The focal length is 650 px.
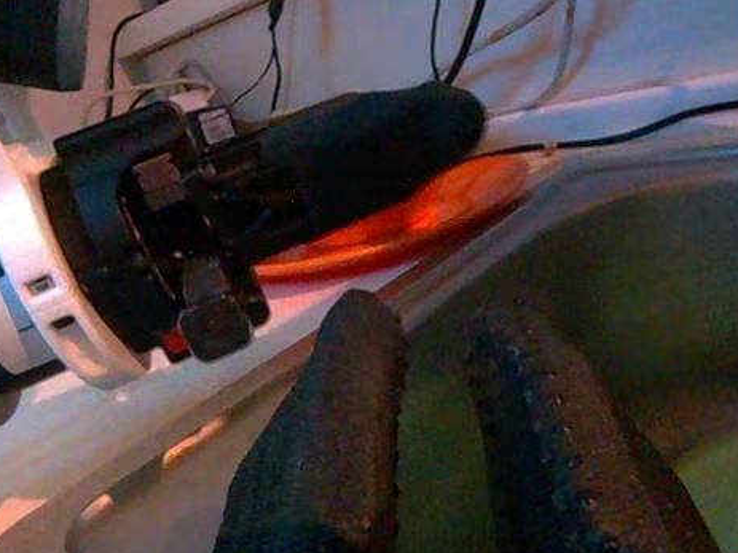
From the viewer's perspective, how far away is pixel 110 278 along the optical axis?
0.477ft

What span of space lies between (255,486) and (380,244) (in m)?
0.271

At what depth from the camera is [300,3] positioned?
611 mm

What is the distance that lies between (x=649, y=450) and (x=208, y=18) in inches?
28.75

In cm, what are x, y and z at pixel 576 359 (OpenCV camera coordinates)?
(2.7, 1.1, 8.0)

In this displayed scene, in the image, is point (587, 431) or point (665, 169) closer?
point (587, 431)

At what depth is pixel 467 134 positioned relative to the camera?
166 millimetres

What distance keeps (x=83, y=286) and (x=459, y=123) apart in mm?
100

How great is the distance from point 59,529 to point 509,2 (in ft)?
1.474

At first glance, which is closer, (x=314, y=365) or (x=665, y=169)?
(x=314, y=365)

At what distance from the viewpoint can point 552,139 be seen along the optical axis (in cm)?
48.1

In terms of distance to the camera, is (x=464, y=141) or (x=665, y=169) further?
(x=665, y=169)

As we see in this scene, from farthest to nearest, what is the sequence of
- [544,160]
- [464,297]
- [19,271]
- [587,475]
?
[544,160]
[464,297]
[19,271]
[587,475]

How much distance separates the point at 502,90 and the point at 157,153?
407 millimetres

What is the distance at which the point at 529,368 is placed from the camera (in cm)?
7.7

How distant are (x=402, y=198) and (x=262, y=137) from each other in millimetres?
41

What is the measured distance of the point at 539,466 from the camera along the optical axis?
0.220 feet

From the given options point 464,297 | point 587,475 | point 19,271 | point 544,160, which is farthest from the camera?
point 544,160

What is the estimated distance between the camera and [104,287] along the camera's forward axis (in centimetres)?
14.6

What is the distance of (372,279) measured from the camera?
32.5 cm

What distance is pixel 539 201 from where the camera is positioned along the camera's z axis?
321 millimetres

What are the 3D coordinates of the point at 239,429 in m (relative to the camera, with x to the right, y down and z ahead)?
(-0.033, 0.040, 0.167)

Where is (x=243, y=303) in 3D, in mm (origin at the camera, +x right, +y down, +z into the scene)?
(-32, 7, 166)
